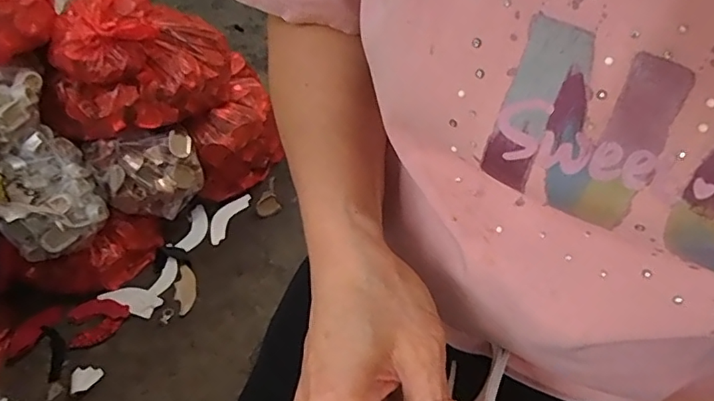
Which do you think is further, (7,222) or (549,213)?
(7,222)

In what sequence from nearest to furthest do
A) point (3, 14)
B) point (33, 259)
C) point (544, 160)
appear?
point (544, 160) → point (3, 14) → point (33, 259)

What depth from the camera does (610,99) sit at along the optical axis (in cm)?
19.1

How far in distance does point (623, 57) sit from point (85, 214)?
978mm

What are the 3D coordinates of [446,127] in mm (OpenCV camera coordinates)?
(38, -31, 223)

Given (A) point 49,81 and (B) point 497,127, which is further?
(A) point 49,81

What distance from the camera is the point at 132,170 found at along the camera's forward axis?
0.987 m

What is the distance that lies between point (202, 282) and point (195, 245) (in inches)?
3.76

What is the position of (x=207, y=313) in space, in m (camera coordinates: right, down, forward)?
(-0.292, 0.220, 1.035)

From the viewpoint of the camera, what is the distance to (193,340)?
1.005 m

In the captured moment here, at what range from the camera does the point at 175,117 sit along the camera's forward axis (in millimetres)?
1030

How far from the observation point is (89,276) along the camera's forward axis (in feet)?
3.299

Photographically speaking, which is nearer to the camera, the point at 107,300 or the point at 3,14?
the point at 3,14

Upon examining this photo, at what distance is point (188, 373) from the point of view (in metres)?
0.969

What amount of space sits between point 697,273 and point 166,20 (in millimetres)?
1097

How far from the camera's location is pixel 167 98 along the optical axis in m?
0.999

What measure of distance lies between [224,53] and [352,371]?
1.038 meters

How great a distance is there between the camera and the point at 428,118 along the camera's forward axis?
0.228m

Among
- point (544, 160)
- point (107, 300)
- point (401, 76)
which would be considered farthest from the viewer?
point (107, 300)

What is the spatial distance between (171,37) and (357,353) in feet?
3.305

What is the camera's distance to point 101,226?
99.4 cm

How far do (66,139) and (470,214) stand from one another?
37.37 inches

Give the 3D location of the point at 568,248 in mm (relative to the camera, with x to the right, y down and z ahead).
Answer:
(94, 21, 235)
